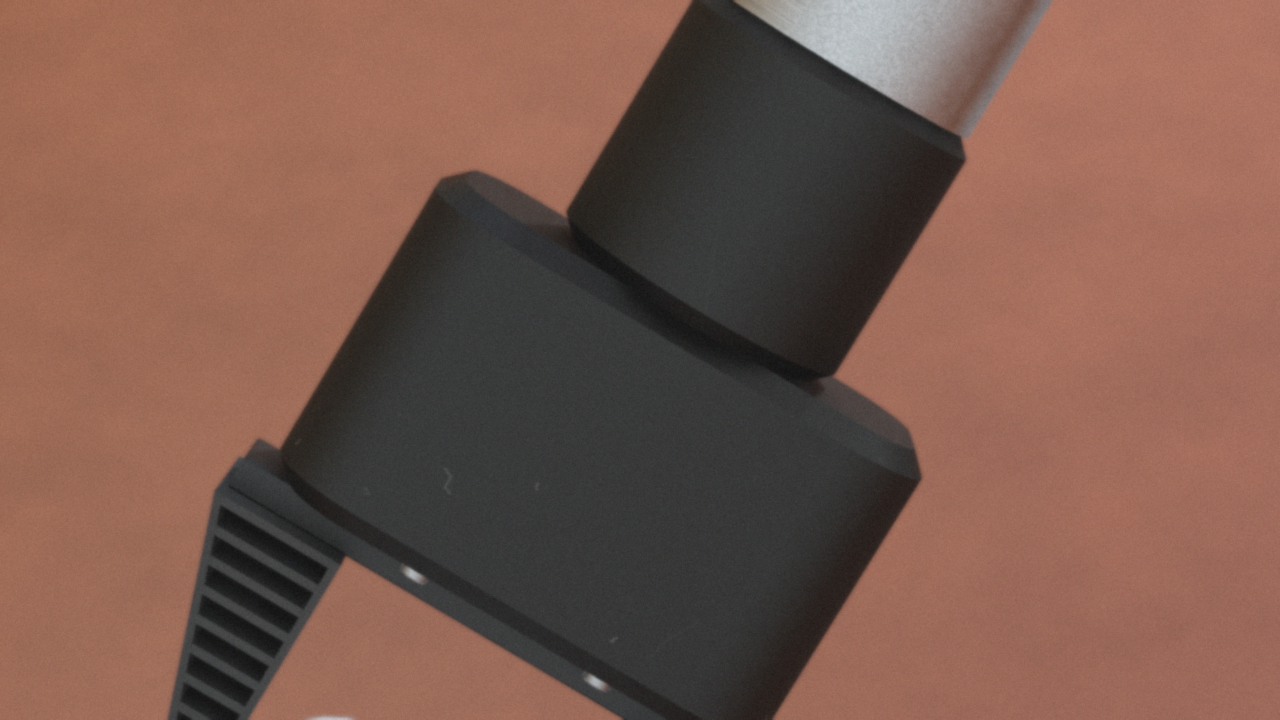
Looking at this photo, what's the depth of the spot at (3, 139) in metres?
1.29
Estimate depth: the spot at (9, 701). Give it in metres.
1.08
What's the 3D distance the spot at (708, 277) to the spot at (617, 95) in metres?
0.72
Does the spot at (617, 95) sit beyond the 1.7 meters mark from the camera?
No.
